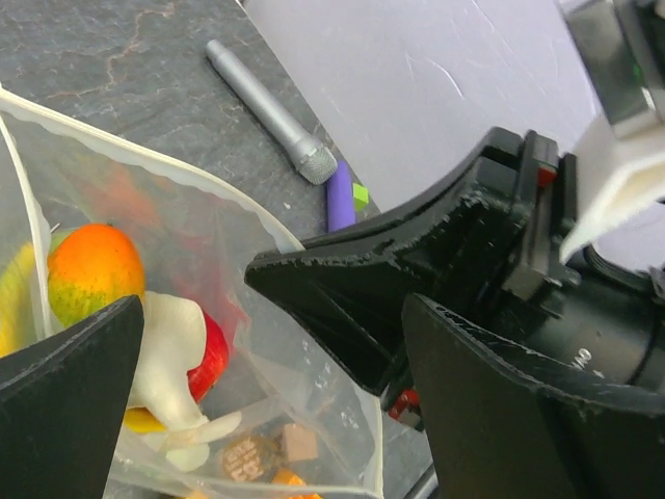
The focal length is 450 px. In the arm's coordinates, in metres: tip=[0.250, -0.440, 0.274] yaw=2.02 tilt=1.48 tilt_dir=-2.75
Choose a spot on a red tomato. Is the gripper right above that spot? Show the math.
Red tomato: at (214, 352)
Going straight down, the gripper lands at: (151, 406)
Error right in the picture ≈ 0.033 m
Error up in the picture ≈ 0.035 m
Picture right, in the arm's axes = (cos(yaw), sin(yaw)) = (cos(2.02), sin(2.02)) = (-0.434, 0.901)
Picture up, in the arm's axes = (-sin(yaw), cos(yaw)) = (-0.901, -0.434)
Move = error right × picture right + error up × picture up = 0.033 × (-0.434, 0.901) + 0.035 × (-0.901, -0.434) = (-0.046, 0.015) m
New position = tip + move = (0.250, -0.440) + (-0.046, 0.015) = (0.204, -0.425) m
Length of the move = √((-0.046)² + 0.015²) = 0.048 m
Lined up (within 0.02 m)? 0.048 ≥ 0.02, so no
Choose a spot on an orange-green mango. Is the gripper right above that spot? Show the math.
Orange-green mango: at (91, 272)
Going straight down, the gripper lands at: (151, 406)
Error right in the picture ≈ -0.051 m
Error up in the picture ≈ 0.048 m
Picture right, in the arm's axes = (cos(yaw), sin(yaw)) = (cos(2.02), sin(2.02)) = (-0.434, 0.901)
Picture up, in the arm's axes = (-sin(yaw), cos(yaw)) = (-0.901, -0.434)
Move = error right × picture right + error up × picture up = -0.051 × (-0.434, 0.901) + 0.048 × (-0.901, -0.434) = (-0.021, -0.067) m
New position = tip + move = (0.250, -0.440) + (-0.021, -0.067) = (0.229, -0.507) m
Length of the move = √((-0.021)² + (-0.067)²) = 0.070 m
Lined up (within 0.02 m)? 0.070 ≥ 0.02, so no
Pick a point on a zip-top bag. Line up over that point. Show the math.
Zip-top bag: at (294, 379)
Going straight down, the gripper lands at: (151, 406)
Error right in the picture ≈ 0.062 m
Error up in the picture ≈ 0.009 m
Picture right, in the arm's axes = (cos(yaw), sin(yaw)) = (cos(2.02), sin(2.02)) = (-0.434, 0.901)
Picture up, in the arm's axes = (-sin(yaw), cos(yaw)) = (-0.901, -0.434)
Move = error right × picture right + error up × picture up = 0.062 × (-0.434, 0.901) + 0.009 × (-0.901, -0.434) = (-0.035, 0.052) m
New position = tip + move = (0.250, -0.440) + (-0.035, 0.052) = (0.215, -0.388) m
Length of the move = √((-0.035)² + 0.052²) = 0.063 m
Lined up already (within 0.02 m)? 0.063 ≥ 0.02, so no
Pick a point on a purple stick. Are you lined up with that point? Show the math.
Purple stick: at (339, 201)
Going straight down, the gripper lands at: (151, 406)
Error right in the picture ≈ 0.213 m
Error up in the picture ≈ 0.288 m
Picture right, in the arm's axes = (cos(yaw), sin(yaw)) = (cos(2.02), sin(2.02)) = (-0.434, 0.901)
Picture up, in the arm's axes = (-sin(yaw), cos(yaw)) = (-0.901, -0.434)
Move = error right × picture right + error up × picture up = 0.213 × (-0.434, 0.901) + 0.288 × (-0.901, -0.434) = (-0.352, 0.067) m
New position = tip + move = (0.250, -0.440) + (-0.352, 0.067) = (-0.102, -0.373) m
Length of the move = √((-0.352)² + 0.067²) = 0.358 m
Lined up (within 0.02 m)? 0.358 ≥ 0.02, so no
